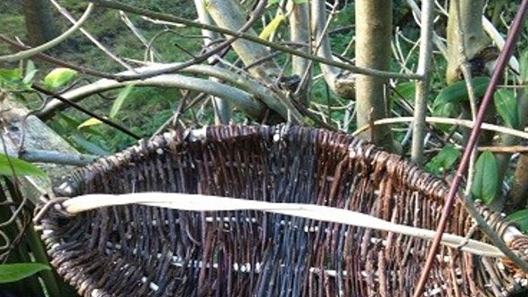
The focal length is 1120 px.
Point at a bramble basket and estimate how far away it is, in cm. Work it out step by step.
Position in the image: (274, 251)
Edges: (42, 226), (523, 279)
Size in the image = √((523 - 42)² + (279 - 226)²) = 484 px
Actual size ≈ 45.9 cm
Distance = focal length · actual size / size in the image = 1120 · 45.9 / 484 = 106.2 cm
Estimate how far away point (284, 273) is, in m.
1.111
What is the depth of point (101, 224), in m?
1.032
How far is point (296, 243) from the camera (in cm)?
113.3
